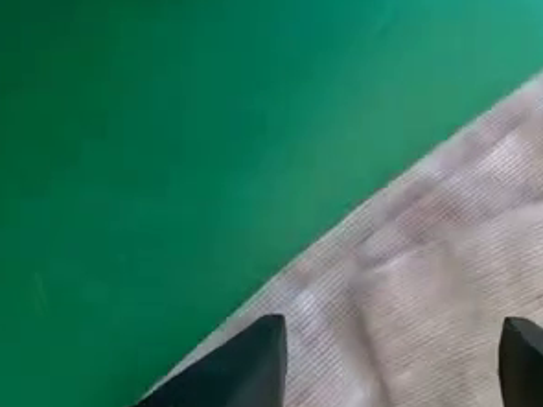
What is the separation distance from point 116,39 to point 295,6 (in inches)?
1.61

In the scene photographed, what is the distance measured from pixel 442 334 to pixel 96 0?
10.5 cm

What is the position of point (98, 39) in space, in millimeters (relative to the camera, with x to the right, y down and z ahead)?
(-37, -35, 134)

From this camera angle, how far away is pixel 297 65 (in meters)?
0.14

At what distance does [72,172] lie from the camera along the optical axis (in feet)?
0.42

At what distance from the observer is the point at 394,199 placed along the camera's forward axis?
134mm

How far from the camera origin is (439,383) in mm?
126

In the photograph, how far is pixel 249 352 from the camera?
8.7cm

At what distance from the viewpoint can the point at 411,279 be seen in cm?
13.1

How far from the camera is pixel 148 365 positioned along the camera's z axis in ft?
0.40

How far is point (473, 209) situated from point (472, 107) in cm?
2.5

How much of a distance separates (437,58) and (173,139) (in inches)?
2.59

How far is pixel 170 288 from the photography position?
12.5cm

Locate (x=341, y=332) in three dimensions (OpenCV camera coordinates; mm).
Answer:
(15, 28, 126)

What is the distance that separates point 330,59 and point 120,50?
0.153ft

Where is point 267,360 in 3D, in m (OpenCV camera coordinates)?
(0.000, 0.023, 0.087)

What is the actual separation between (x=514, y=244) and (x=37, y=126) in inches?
4.26

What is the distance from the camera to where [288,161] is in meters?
0.13
